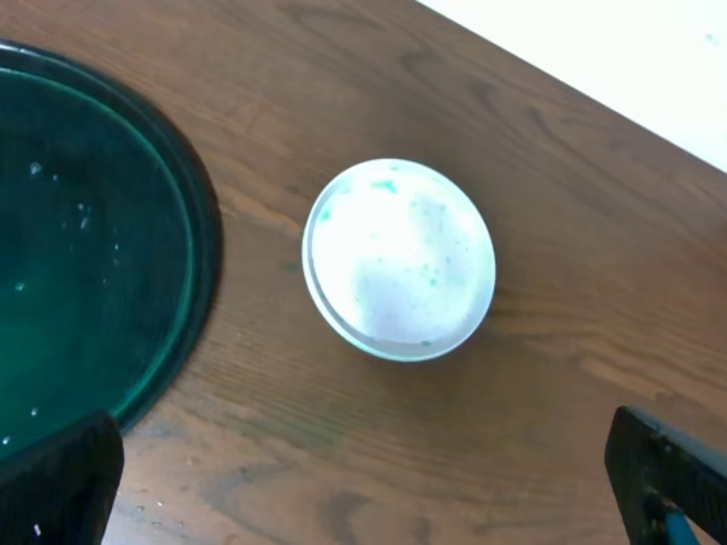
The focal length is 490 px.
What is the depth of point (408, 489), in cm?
41.0
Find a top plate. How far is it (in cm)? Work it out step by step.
Pixel: (402, 259)
Edges: (399, 159), (399, 361)
Size in pixels = 361 - 159 = 202 px
True size ≈ 18.9 cm
Distance = focal length * true size / size in pixels = 490 * 18.9 / 202 = 45.8 cm
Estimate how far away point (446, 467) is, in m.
0.426
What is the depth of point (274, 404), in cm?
39.8
